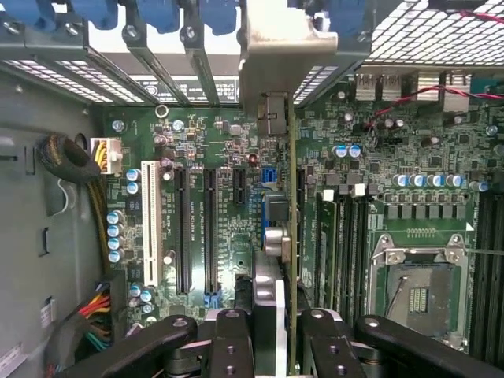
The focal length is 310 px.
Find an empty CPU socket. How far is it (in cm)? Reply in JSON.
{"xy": [417, 291], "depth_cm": 23.3}
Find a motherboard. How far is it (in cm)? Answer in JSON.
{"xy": [228, 228], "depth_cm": 22.3}
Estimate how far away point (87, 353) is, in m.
0.19
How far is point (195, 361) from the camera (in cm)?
9.2
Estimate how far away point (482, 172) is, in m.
0.23
